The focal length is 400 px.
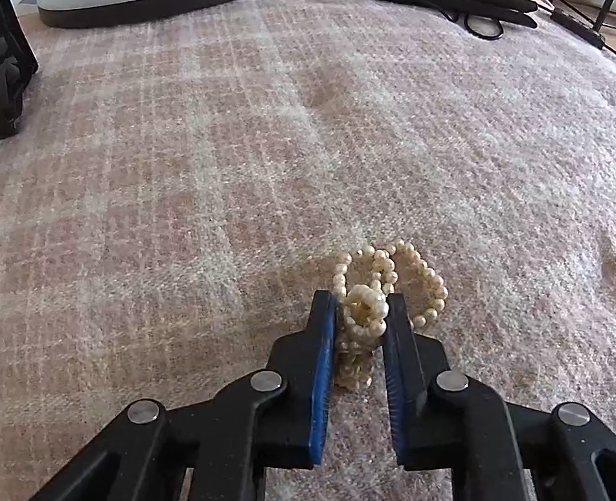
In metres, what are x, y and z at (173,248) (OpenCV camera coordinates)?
(-0.048, 0.000, 0.138)

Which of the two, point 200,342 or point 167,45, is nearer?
point 200,342

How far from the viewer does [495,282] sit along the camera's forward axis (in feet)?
0.45

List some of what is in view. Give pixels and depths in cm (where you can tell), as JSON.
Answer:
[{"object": "pink plaid blanket", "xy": [289, 131], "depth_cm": 17.6}, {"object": "bunched pearl necklace", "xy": [387, 286]}]

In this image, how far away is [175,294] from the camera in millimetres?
129

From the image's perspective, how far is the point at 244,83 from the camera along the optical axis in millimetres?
197

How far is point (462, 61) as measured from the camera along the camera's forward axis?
23.1 cm

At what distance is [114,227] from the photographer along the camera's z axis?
141 millimetres

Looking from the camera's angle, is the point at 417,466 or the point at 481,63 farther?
the point at 481,63

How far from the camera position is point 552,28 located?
0.30 metres

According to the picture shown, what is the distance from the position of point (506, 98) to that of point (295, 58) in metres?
0.13

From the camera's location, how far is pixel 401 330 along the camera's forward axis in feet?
0.33

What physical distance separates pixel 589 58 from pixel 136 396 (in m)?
0.41

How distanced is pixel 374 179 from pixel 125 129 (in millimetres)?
120

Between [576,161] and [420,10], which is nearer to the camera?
[576,161]

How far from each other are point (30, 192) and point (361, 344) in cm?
15.4

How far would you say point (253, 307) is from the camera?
0.421ft

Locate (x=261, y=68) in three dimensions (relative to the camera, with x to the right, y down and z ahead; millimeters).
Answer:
(-28, -100, 206)
